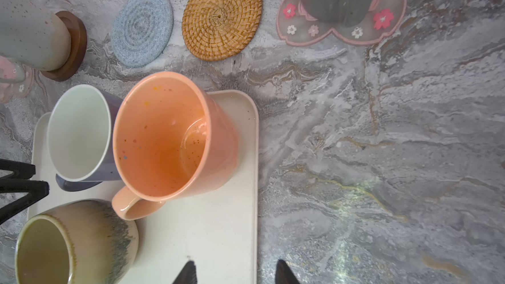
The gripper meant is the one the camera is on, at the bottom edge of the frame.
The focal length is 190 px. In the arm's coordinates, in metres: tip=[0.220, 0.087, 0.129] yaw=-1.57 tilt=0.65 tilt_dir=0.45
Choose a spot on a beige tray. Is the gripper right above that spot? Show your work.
Beige tray: pixel (219, 232)
Where the gripper would land: (267, 224)
Error right in the image ≈ -0.054 m
Error up in the image ≈ -0.011 m
Image right, in the arm's axes = (cos(yaw), sin(yaw)) = (cos(-1.57), sin(-1.57)) = (0.001, -1.000)
Image up, in the arm's axes = (-sin(yaw), cos(yaw)) = (1.000, 0.001)
Move = error right × image right + error up × image up = -0.054 × (0.001, -1.000) + (-0.011) × (1.000, 0.001) = (-0.011, 0.054) m
New position = tip + move = (0.220, 0.087) + (-0.011, 0.054) = (0.209, 0.141) m
Length of the move = √((-0.011)² + 0.054²) = 0.055 m
Lined up (within 0.02 m)? 0.055 ≥ 0.02, so no
